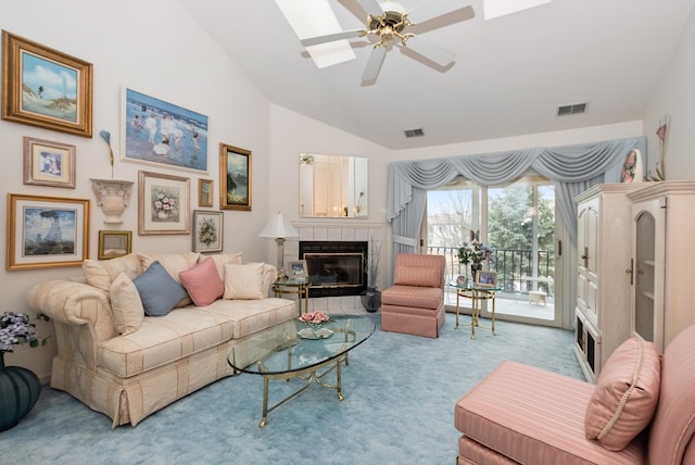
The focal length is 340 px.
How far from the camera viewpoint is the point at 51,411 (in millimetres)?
2154

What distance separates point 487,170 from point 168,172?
12.2 ft

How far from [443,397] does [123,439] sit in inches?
79.3

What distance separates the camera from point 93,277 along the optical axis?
94.9 inches

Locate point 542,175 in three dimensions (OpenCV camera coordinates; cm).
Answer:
(238, -70, 410)

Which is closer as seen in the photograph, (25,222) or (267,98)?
(25,222)

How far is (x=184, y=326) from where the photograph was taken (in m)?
2.42

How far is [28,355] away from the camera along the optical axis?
244cm

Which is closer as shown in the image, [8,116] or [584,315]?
[8,116]

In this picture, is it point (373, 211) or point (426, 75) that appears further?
point (373, 211)

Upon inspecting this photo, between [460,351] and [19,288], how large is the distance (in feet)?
12.0

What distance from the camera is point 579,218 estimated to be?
3.27 meters

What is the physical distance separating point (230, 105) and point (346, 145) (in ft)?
5.53

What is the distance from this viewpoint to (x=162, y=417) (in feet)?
6.93

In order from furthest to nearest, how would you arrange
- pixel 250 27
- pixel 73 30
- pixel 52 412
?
pixel 250 27
pixel 73 30
pixel 52 412

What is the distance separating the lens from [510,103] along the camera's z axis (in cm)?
364

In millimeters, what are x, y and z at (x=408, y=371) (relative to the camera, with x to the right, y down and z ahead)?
(515, 1162, 2812)

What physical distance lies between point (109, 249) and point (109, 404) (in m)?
1.37

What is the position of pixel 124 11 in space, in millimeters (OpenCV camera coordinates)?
(-1943, -1924, 2918)

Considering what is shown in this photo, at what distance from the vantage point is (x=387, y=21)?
2043 mm

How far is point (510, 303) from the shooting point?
446 cm

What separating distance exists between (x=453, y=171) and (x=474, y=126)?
0.63 meters

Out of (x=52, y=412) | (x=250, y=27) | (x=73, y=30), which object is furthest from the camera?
(x=250, y=27)
